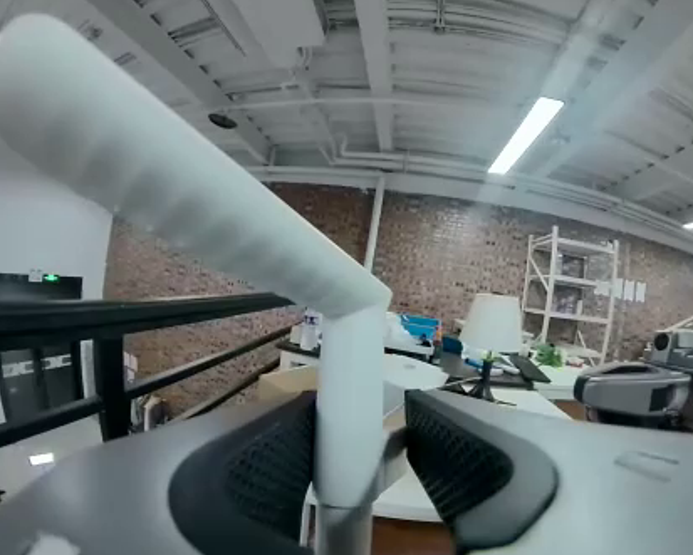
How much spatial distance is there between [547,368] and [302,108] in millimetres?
2982

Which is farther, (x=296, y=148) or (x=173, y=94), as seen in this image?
(x=296, y=148)

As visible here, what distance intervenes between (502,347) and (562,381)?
2.282ft

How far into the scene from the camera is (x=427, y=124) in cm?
262.8

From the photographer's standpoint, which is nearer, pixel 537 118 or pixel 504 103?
pixel 537 118

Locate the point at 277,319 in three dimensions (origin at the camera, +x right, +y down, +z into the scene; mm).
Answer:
(-982, 601, 3531)

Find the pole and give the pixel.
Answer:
(353,404)

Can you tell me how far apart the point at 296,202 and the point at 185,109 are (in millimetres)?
2056

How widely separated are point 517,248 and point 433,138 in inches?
73.33

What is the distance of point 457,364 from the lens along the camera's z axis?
114.8 cm

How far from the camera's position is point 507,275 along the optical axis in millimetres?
3046

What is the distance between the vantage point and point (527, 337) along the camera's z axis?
2.488 meters

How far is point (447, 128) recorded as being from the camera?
8.535ft

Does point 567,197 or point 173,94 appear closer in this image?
point 173,94

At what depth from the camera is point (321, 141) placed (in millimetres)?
2944

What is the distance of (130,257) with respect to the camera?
4.236 metres

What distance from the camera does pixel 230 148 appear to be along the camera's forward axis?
12.765 feet

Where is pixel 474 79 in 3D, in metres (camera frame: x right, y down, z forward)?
(1.132, -1.778, 1.752)
